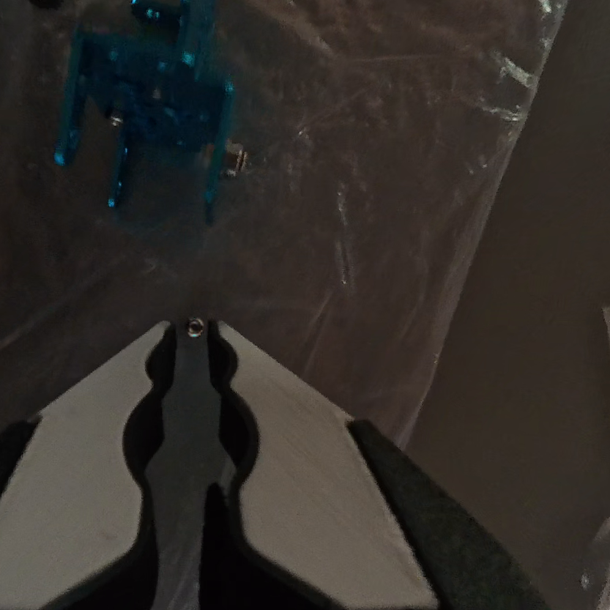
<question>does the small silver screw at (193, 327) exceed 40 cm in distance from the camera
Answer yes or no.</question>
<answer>No.</answer>
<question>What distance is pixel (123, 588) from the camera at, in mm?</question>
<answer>61 mm.</answer>
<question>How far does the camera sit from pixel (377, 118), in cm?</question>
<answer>16.6 cm.</answer>
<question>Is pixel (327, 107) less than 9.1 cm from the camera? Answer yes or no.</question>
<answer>No.</answer>
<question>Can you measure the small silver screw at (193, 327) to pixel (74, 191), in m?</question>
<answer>0.057 m.</answer>
